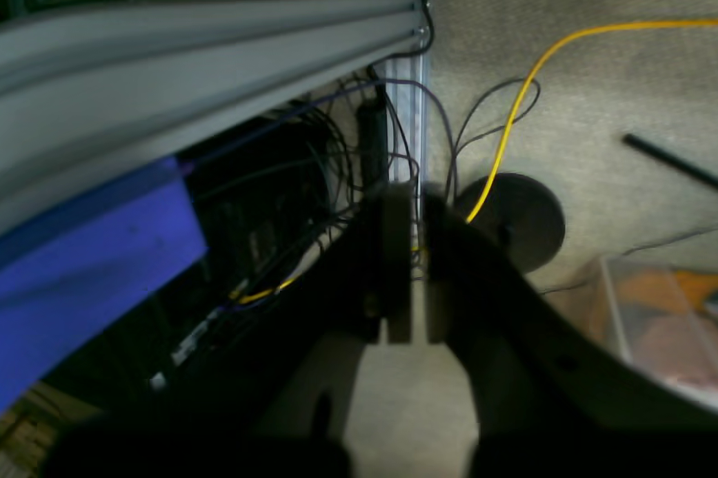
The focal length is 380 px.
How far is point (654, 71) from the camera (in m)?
0.537
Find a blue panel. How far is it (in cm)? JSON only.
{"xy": [74, 271], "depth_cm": 13.1}
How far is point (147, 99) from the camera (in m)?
0.166
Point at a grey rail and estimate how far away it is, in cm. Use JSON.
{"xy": [178, 65], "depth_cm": 17.8}
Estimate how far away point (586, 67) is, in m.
0.555
